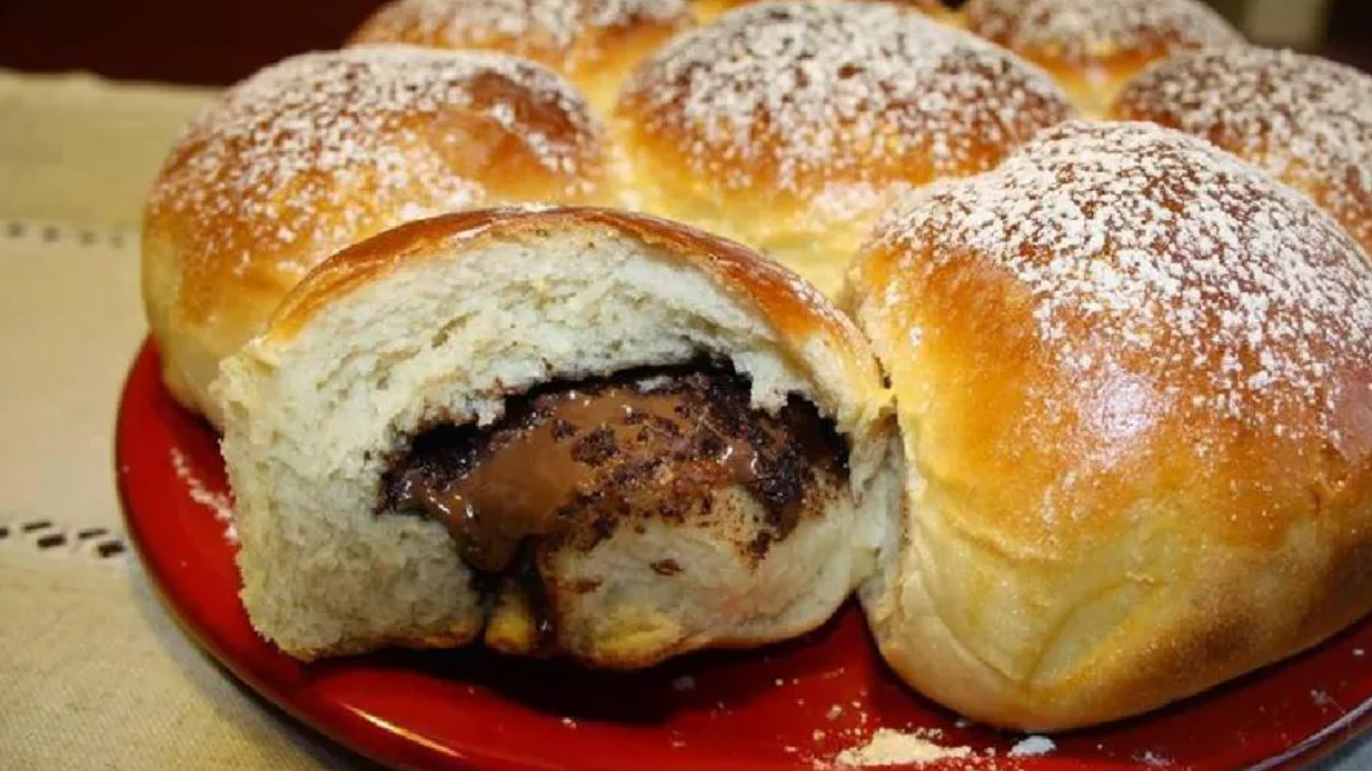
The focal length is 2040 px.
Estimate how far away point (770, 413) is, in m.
0.28
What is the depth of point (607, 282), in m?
0.27
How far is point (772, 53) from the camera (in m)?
0.35
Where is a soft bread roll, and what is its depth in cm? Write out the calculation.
Position in the image: (470, 370)
Edge pixels: (224, 442), (887, 442)
Size in pixels = 887 - 224 = 663 px
True size ≈ 8.8 cm
Depth = focal length · true size / size in pixels = 2040 · 8.8 / 663 = 27.1 cm
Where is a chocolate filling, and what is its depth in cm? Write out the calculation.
Position in the image: (613, 460)
Edge pixels: (384, 488), (838, 436)
Size in pixels = √((838 - 384)² + (488 - 436)²) = 457 px
True size ≈ 6.1 cm
Depth = focal length · true size / size in pixels = 2040 · 6.1 / 457 = 27.2 cm
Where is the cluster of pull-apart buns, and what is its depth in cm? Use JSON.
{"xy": [826, 330], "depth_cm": 27.2}
